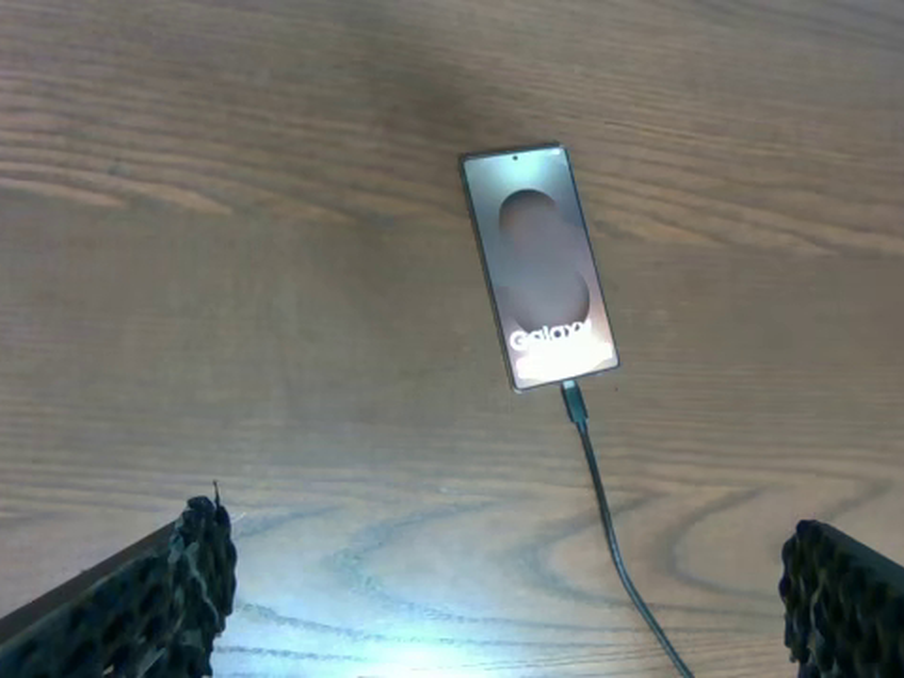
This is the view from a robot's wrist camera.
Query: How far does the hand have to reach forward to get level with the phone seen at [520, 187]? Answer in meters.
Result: 0.355 meters or so.
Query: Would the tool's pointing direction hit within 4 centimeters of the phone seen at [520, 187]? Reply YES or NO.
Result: YES
